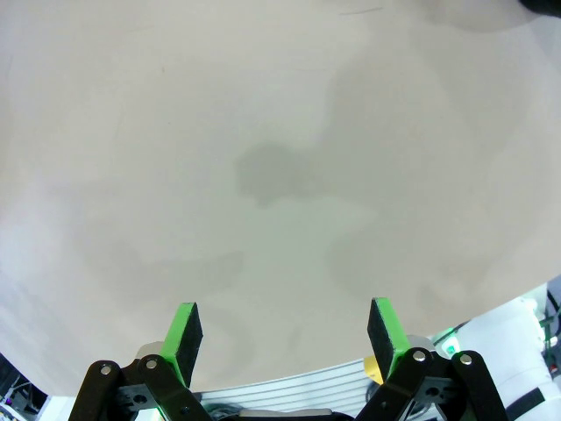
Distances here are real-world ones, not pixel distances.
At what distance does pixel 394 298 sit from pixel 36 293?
0.460 metres

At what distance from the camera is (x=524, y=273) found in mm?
247

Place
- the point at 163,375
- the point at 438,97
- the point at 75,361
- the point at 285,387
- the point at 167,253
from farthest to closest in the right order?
the point at 285,387
the point at 75,361
the point at 167,253
the point at 438,97
the point at 163,375

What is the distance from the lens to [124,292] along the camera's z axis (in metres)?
0.313

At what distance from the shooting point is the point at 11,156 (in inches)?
9.70

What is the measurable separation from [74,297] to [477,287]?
0.455 metres

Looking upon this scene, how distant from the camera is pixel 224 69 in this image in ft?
0.646

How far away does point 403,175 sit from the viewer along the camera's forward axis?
21.9cm

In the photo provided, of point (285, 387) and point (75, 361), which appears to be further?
point (285, 387)

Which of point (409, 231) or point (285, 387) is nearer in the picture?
point (409, 231)

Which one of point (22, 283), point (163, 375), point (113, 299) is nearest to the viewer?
point (163, 375)

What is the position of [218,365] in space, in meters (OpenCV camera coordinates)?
(-0.075, 0.181, 0.354)

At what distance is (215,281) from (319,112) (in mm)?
175

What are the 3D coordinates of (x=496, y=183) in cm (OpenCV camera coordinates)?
(17.1, -2.6, 21.1)

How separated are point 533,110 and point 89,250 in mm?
424

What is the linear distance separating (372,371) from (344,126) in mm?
416

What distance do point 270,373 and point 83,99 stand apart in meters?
0.348

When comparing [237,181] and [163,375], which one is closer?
[163,375]

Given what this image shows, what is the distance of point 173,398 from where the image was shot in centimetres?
7.6

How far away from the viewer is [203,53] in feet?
0.631

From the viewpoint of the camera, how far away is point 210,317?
1.022ft

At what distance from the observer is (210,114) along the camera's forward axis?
0.213 metres

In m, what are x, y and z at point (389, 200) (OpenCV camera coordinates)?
(0.082, -0.012, 0.229)
